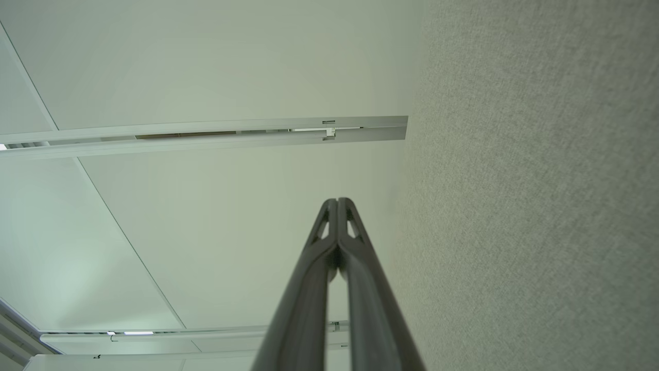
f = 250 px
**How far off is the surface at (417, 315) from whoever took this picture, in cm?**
The surface at (417, 315) sits about 36.1 cm away.

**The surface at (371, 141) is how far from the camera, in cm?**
The camera is 76.4 cm from the surface at (371, 141).

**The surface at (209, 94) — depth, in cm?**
It's 66.1 cm away.

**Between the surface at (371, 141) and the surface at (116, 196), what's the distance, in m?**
My estimate is 0.855 m.

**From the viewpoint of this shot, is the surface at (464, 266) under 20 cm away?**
No.

